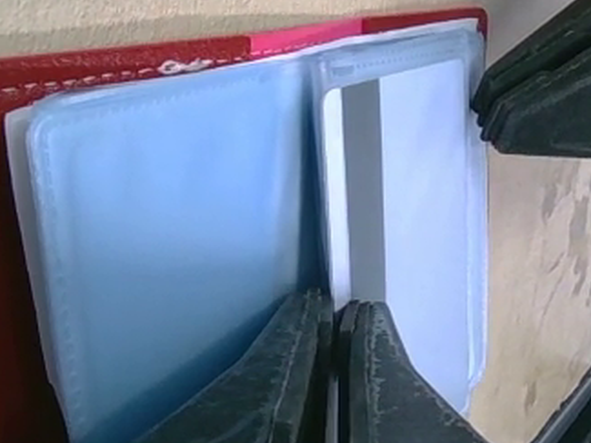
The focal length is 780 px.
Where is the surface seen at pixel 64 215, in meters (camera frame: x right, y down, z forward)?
(-0.029, -0.001, 0.103)

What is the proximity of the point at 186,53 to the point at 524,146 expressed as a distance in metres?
0.088

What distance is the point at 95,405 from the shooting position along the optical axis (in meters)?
0.111

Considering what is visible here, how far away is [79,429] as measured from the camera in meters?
0.110

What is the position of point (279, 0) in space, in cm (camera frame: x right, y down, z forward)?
(-0.3, -4.0, 14.2)

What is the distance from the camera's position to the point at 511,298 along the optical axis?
0.273 meters

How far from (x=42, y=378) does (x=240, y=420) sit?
0.118 feet

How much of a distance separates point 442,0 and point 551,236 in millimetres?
138

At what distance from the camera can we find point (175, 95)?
4.50 inches

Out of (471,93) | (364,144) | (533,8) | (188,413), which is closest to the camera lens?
(188,413)

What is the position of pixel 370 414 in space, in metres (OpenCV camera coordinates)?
(0.009, 0.022, 0.089)

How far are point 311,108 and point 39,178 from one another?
5.4cm

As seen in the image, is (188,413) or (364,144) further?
(364,144)

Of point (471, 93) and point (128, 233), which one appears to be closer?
point (128, 233)

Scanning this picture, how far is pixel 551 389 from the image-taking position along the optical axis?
13.12 inches

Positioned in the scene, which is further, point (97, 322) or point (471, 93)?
point (471, 93)

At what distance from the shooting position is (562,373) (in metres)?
0.344

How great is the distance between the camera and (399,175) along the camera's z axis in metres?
0.157

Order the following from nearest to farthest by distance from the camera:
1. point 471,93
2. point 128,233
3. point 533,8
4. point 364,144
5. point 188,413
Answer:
point 188,413 → point 128,233 → point 364,144 → point 471,93 → point 533,8

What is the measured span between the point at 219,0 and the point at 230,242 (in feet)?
0.132

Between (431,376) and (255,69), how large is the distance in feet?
0.292

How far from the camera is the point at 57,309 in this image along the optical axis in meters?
0.104

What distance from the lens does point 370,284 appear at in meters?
0.154
